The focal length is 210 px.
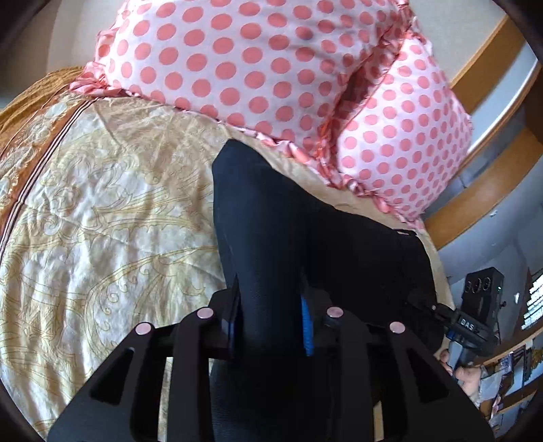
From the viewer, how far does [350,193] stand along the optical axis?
1.263ft

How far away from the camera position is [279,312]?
0.322 ft

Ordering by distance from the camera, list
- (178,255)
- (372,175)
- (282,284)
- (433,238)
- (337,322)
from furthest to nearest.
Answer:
(433,238) → (372,175) → (178,255) → (282,284) → (337,322)

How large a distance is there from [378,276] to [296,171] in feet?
0.673

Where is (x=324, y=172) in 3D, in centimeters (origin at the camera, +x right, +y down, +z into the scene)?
(9.2, -8.6, 34.8)

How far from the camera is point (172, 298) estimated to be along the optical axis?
0.445 feet

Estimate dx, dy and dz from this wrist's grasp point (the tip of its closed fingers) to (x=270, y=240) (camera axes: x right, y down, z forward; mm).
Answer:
(0, -25, -15)

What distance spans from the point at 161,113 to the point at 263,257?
0.267 meters

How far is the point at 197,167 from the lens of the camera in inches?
8.69

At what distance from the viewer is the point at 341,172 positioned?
15.65 inches

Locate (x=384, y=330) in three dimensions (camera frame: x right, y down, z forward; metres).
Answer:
(0.047, 0.045, 0.068)

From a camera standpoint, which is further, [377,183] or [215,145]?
[377,183]

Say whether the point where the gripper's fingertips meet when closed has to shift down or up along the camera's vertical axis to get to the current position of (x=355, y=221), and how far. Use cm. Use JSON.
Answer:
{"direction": "up", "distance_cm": 3.6}

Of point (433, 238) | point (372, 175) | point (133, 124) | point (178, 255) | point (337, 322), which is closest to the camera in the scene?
point (337, 322)

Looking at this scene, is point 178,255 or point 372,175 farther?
point 372,175

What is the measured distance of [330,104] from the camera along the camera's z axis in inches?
12.41

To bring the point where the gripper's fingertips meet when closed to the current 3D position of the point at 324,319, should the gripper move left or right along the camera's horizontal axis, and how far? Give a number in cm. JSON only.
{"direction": "right", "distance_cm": 2.2}

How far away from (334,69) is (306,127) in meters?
0.116

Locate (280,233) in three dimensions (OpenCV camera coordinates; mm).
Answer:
(5, 7, 121)

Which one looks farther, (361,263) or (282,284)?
(361,263)

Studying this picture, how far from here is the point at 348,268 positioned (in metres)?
0.162

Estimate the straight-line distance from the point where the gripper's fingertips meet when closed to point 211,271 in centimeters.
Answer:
6.0

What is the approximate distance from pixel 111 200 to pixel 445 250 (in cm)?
189.3

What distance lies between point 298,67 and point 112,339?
379mm

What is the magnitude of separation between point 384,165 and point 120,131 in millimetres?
458

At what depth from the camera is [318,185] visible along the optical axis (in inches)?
13.17

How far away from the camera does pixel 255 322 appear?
0.298 feet
